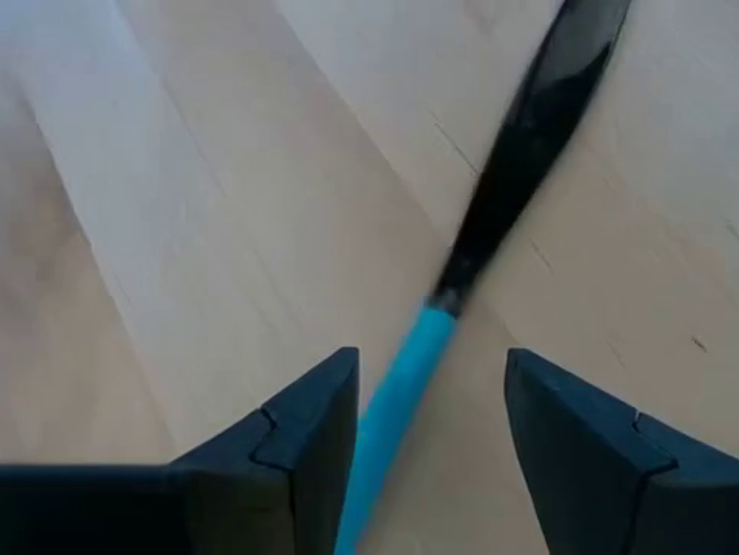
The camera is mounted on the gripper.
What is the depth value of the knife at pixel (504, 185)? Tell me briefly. 13.4 centimeters or so.
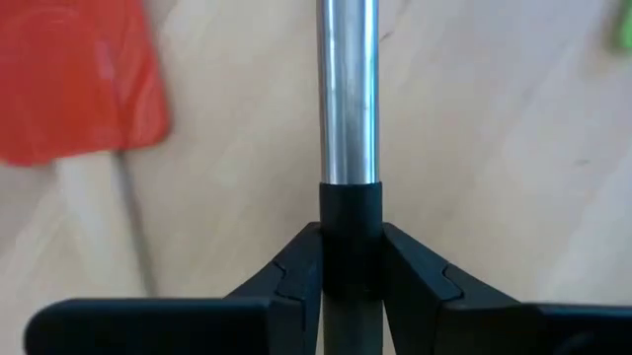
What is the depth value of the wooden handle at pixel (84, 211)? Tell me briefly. 11.7 centimeters or so.
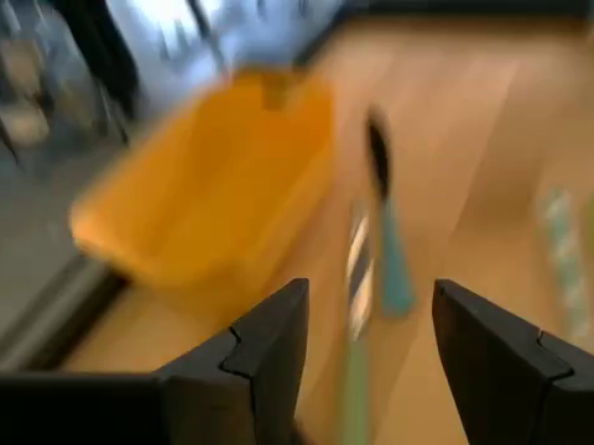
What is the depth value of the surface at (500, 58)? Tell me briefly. 42.0 centimeters or so.
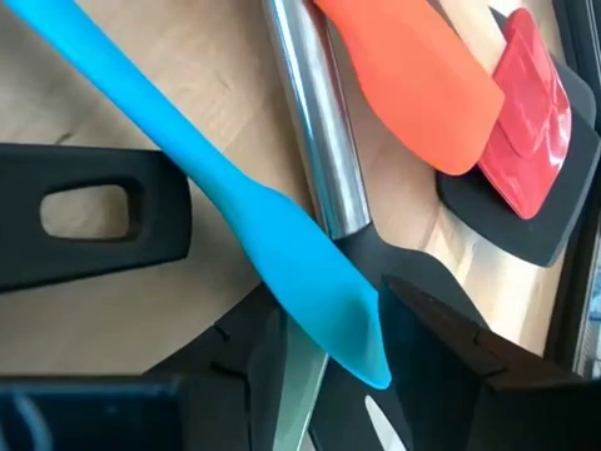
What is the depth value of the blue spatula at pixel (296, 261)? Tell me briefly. 8.9 centimeters or so.
